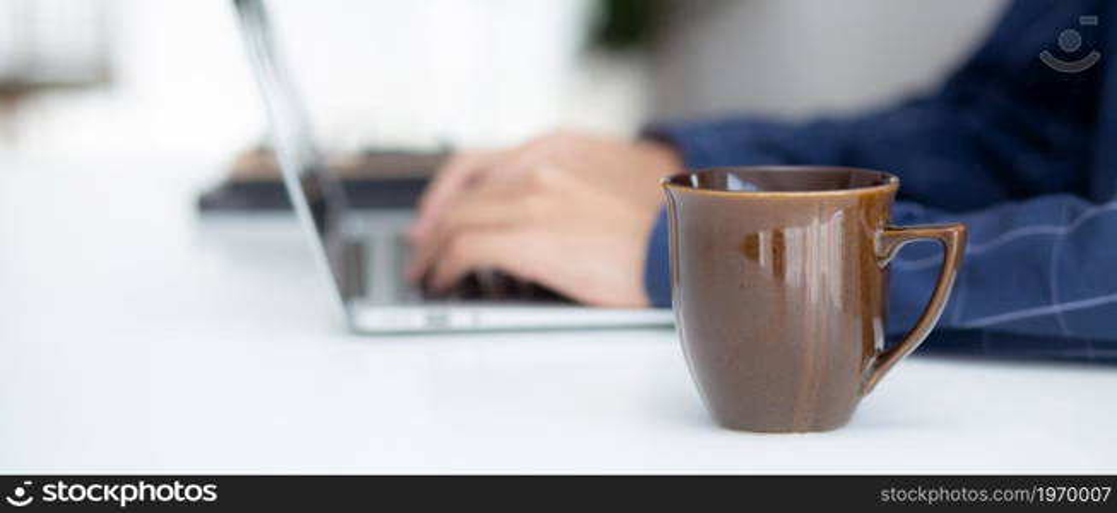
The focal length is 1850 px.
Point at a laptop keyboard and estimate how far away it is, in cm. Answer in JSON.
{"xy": [459, 291], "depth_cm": 94.3}
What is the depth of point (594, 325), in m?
0.895
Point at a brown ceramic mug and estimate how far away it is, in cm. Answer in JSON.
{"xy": [791, 289], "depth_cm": 69.8}
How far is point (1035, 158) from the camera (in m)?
0.989
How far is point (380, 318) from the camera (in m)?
0.894
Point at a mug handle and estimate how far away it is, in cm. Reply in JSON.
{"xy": [938, 296], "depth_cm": 70.9}
